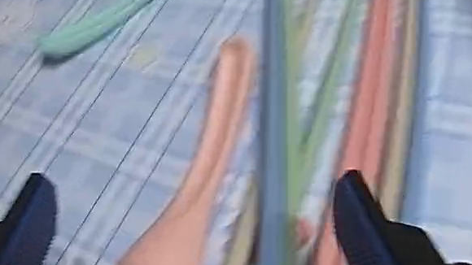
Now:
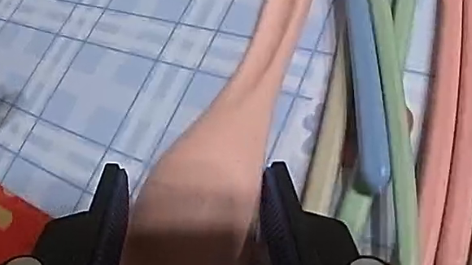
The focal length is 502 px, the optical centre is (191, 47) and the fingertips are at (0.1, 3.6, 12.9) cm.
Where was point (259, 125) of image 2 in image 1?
[196, 232]
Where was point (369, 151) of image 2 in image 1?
[265, 253]
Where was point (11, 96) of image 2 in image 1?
out of view
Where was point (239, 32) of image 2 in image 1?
[182, 154]
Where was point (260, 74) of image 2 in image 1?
[199, 190]
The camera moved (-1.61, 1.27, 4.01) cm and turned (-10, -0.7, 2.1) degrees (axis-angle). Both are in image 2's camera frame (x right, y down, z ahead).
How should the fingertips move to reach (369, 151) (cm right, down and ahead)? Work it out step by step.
In image 1: (265, 253)
Lens distortion: noticeable, but triangulation still works here
Corrected for the turn = (265, 253) rotated by (10, 0.7, -2.1) degrees = (273, 154)
Shift in x = 273 - 369 = -96 px
Pixels from centre = 273 - 191 = 82 px
Depth = (focal length * move right - pixels from centre * move ahead) / shift = (502 * (-1.61) - 82 * 4.01) / (-96) = (-808.22 - 328.82) / (-96) = -1137.04 / (-96) = 11.8 cm
Right of the camera ~ 4.5 cm
Down from the camera ~ 2.6 cm
Offset = (right, down, depth) - fingertips = (4.5, 2.6, 11.8) - (0.1, 3.6, 12.9) = (4.4, -1.0, -1.1) cm
If I closed now, would that point be between the fingertips? maybe
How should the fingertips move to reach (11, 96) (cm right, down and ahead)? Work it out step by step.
In image 1: out of view, so can't triangulate
Depth by eye ~ 19.0 cm
Right of the camera ~ -7.1 cm
Down from the camera ~ 1.9 cm
Offset = (right, down, depth) - fingertips = (-7.1, 1.9, 19.0) - (0.1, 3.6, 12.9) = (-7.2, -1.7, 6.1) cm
If I closed now, would that point be between the fingertips? no
